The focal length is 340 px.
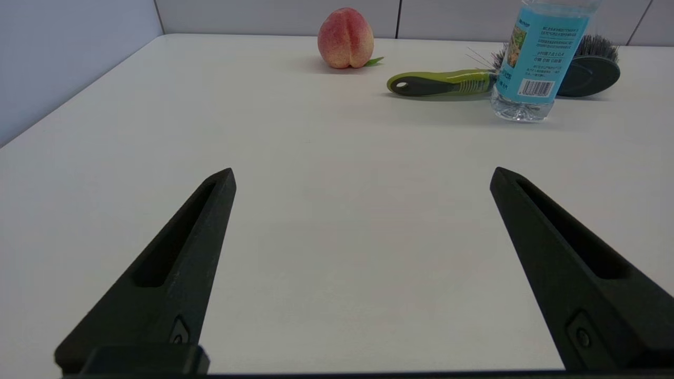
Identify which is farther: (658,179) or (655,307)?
(658,179)

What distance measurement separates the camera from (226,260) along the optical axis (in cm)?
22.1

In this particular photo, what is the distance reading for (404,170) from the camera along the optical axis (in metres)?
0.299

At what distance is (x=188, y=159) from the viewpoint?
304 millimetres

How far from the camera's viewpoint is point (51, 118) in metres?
0.354

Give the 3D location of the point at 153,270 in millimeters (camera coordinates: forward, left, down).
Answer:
(79, 44, 18)

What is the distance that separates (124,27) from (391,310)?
541 mm

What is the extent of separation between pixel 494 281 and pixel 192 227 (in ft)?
0.620

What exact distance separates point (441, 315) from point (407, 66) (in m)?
0.393

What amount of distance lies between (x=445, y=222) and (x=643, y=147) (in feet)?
0.826

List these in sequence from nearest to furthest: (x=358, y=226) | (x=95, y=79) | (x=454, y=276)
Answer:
1. (x=454, y=276)
2. (x=358, y=226)
3. (x=95, y=79)

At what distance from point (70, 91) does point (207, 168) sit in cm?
24.2

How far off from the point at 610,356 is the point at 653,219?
268 millimetres

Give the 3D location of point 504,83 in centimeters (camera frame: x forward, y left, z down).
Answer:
(36.5, -17.6, -12.0)

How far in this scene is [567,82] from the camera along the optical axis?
0.407 meters

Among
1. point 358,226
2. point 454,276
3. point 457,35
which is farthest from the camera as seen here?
point 457,35

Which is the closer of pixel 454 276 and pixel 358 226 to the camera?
pixel 454 276

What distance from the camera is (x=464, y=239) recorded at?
23.9 cm

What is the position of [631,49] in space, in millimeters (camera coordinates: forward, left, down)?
(576, -494, -248)

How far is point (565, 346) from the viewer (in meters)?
0.081

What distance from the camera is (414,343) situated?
0.596 feet

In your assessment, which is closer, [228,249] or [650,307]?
[650,307]

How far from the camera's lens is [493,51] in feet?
1.824
